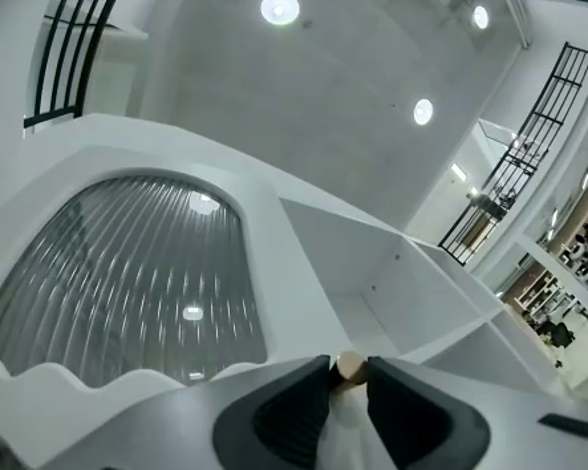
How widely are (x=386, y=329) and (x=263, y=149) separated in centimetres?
439.2

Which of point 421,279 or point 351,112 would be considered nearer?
point 421,279

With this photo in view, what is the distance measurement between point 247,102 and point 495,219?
5909mm

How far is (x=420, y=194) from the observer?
5.264 metres

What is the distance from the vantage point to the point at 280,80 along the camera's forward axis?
345.6cm

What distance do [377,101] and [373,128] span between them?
24.29 inches

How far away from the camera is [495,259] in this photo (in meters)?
2.722

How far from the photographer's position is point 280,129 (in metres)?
4.053

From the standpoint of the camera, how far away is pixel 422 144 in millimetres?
4431

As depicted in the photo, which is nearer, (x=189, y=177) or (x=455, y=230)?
(x=189, y=177)

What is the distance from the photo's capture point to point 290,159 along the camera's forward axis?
4.495 meters

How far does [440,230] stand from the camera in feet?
19.025

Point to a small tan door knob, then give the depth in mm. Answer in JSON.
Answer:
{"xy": [348, 367], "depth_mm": 90}

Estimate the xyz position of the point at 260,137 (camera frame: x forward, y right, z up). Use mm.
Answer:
(4083, -732, 1999)

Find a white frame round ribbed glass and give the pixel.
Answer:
(120, 280)

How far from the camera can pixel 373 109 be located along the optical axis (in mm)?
3975

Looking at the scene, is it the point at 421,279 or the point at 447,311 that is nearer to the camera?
the point at 447,311

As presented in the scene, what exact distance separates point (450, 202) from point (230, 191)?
7.259 m

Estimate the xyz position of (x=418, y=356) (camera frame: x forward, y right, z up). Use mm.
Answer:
(150, 119, -121)
